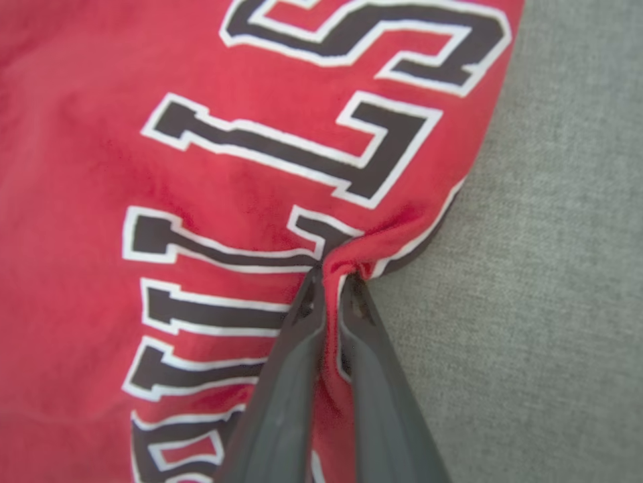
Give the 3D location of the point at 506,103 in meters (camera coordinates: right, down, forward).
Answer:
(0.055, -0.041, 0.095)

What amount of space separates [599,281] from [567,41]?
7.1 cm

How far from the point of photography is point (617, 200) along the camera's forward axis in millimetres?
85

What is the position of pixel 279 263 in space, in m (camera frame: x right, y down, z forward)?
(-0.012, 0.006, 0.098)

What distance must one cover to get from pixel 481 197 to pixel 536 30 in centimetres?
5.4

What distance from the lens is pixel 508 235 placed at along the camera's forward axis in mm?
91

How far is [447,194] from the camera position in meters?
0.09

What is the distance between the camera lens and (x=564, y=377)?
8.3cm

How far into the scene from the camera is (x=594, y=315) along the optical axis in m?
0.08

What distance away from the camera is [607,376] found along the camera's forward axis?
0.08 metres

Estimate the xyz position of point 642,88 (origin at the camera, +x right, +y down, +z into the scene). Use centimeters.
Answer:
(9.2, -4.4, 8.7)

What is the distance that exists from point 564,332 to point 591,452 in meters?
0.04

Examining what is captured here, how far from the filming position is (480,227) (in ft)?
0.30

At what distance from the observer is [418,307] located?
94 millimetres

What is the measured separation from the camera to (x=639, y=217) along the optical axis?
83 millimetres

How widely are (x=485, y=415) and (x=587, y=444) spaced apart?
2.9 centimetres
